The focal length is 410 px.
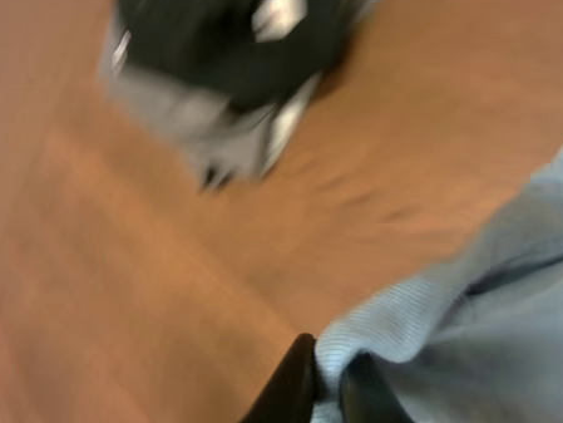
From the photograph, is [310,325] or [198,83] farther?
[198,83]

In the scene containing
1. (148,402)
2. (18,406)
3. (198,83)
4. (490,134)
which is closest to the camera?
(490,134)

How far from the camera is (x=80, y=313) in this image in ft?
1.610

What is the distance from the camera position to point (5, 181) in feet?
2.215

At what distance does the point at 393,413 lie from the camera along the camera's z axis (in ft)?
0.189

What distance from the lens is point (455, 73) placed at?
26.7 cm

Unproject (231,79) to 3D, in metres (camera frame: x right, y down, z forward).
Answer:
(-0.037, -0.100, 0.313)

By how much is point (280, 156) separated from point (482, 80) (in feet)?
0.554

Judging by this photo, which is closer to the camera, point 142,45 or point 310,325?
point 310,325

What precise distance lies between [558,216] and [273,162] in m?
0.220

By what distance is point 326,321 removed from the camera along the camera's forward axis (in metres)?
0.292

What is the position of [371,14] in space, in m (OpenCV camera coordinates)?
(0.073, -0.159, 0.320)

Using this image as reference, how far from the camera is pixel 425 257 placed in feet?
0.841

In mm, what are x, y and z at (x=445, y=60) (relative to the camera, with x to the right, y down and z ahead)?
(116, -106, 273)

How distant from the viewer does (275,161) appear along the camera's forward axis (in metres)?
0.353

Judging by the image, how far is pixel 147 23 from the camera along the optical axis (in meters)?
0.354

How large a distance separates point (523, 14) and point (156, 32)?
279 millimetres

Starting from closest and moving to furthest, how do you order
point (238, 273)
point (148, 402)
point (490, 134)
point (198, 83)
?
point (490, 134)
point (198, 83)
point (238, 273)
point (148, 402)

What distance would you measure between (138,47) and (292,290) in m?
0.247

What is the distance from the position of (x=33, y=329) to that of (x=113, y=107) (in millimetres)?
299

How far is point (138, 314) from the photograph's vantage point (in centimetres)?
42.7

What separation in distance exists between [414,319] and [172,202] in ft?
1.157
